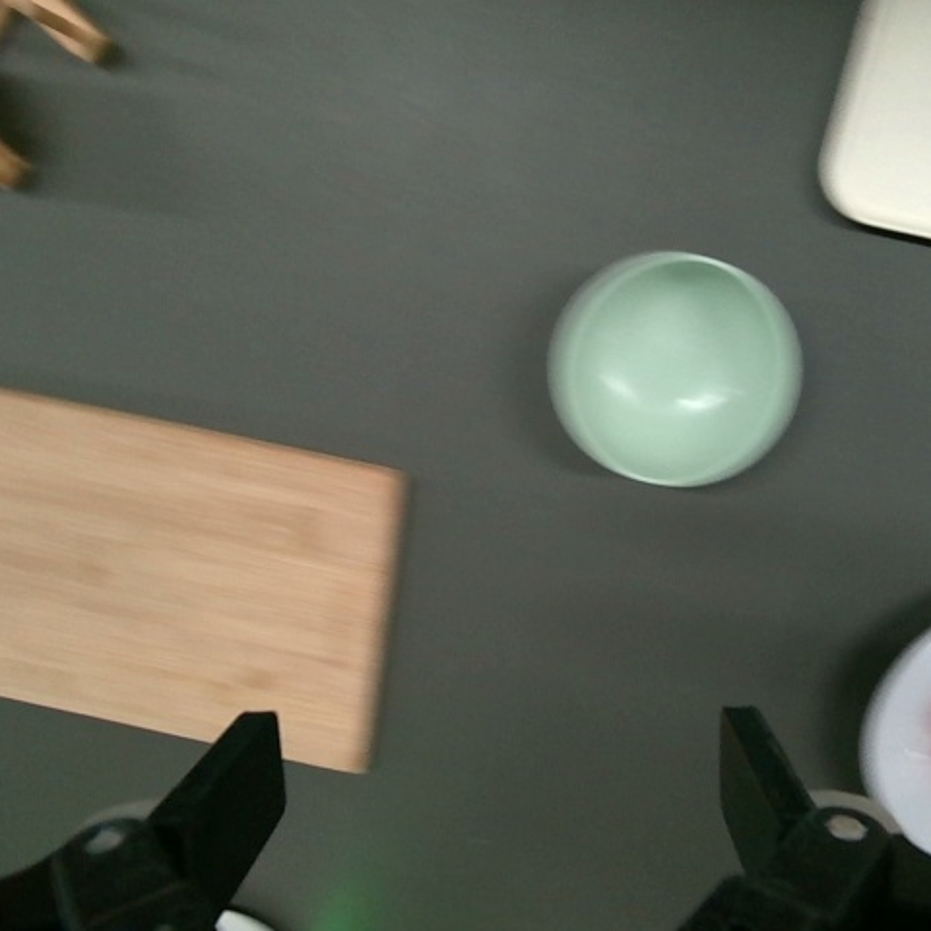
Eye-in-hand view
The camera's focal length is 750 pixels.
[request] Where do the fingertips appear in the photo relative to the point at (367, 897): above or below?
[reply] above
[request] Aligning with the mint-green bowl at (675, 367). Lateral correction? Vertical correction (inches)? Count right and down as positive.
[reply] [3.5, -4.0]
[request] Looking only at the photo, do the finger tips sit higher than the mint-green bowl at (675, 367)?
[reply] no
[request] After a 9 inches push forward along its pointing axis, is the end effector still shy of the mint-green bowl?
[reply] yes
